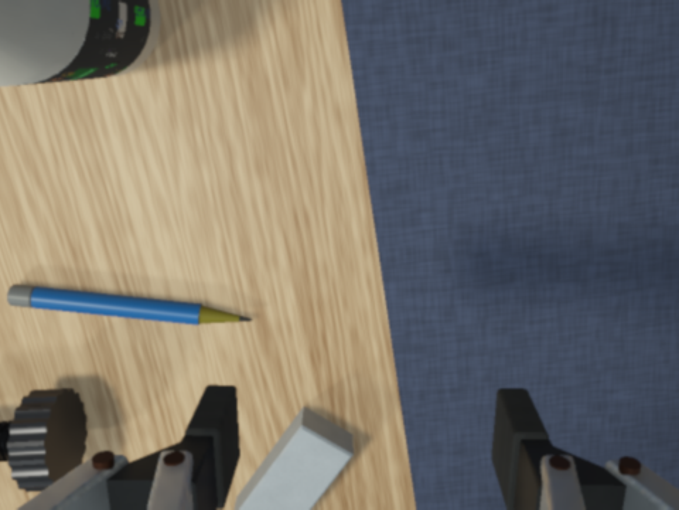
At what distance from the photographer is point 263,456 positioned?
350mm

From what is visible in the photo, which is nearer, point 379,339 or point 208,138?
point 208,138

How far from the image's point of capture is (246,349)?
0.331 m

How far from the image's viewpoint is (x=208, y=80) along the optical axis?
292 mm

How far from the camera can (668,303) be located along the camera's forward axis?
324 mm

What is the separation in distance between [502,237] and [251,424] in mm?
165

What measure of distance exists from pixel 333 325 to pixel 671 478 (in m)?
0.213

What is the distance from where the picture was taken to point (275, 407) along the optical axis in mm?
341

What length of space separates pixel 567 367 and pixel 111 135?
256 millimetres

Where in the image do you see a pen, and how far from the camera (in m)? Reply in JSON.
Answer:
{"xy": [118, 305], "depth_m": 0.314}

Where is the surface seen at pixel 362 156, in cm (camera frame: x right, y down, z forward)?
(1.1, -4.6, 30.2)

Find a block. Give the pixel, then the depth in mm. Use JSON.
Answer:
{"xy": [299, 465], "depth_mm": 328}

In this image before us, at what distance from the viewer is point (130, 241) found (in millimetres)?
315

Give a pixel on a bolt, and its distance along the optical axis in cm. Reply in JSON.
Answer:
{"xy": [31, 445], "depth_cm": 29.6}

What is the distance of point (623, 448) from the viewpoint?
0.349 meters

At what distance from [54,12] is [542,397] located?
28.4 centimetres

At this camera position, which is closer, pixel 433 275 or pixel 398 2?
pixel 398 2

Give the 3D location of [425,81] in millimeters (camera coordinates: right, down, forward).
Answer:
(39, -79, 292)

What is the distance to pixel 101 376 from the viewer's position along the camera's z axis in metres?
0.336
